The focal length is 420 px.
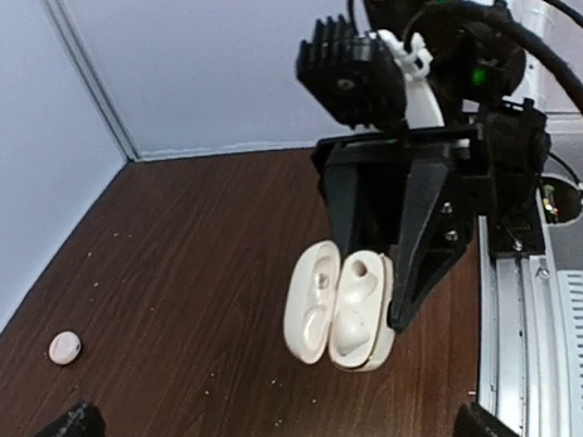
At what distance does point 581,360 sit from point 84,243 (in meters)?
0.756

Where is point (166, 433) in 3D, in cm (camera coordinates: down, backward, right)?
(23.0, -39.9, -13.1)

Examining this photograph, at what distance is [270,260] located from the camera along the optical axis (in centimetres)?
55.4

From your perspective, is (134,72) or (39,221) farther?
(134,72)

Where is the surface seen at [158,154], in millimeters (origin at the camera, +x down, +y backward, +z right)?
(-138, -876, -287)

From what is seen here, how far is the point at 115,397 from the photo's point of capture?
0.447 m

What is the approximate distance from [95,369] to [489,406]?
46.2 cm

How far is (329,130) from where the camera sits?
0.769 m

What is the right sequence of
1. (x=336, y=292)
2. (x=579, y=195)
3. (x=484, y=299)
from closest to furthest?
1. (x=336, y=292)
2. (x=484, y=299)
3. (x=579, y=195)

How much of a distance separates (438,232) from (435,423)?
22.8 centimetres

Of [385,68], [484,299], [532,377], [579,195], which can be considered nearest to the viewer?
[385,68]

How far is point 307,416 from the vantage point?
1.253ft

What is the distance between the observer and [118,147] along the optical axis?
0.907 m

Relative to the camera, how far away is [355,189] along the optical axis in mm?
210

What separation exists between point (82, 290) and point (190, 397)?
297 mm

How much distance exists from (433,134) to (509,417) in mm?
278

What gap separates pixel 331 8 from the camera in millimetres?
604

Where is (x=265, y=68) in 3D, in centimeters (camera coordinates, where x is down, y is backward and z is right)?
(-26.3, -71.3, -4.5)

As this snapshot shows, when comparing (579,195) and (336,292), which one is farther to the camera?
(579,195)

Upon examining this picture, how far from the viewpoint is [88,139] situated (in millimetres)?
819

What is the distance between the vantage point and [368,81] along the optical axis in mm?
162

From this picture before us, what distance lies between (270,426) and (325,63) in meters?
0.349

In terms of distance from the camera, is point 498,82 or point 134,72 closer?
point 498,82
